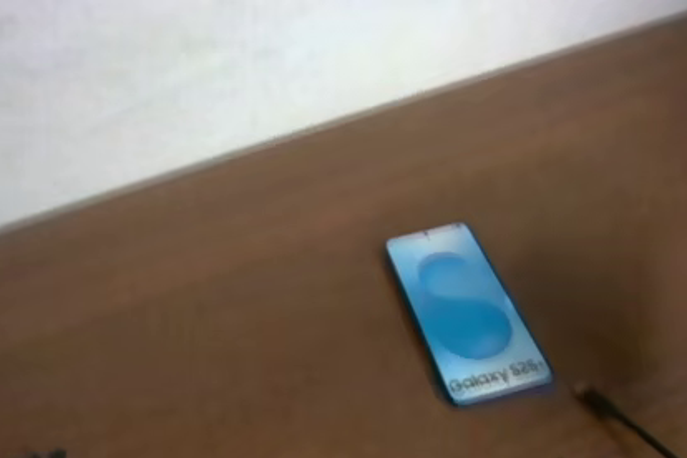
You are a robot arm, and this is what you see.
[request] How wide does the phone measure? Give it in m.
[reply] 0.075 m
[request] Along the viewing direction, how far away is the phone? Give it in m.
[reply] 0.382 m
